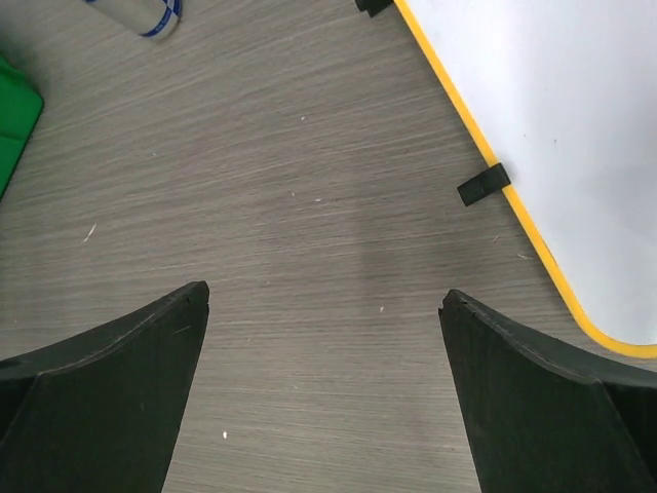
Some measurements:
In a horizontally flipped, selfie-style version of this photo, is the green tray located at [22, 103] on the right or left?
right
If someone blew on the green tray located at [22, 103] from the side facing away from the middle of the photo, which way would it drift in the image, right or left?
right
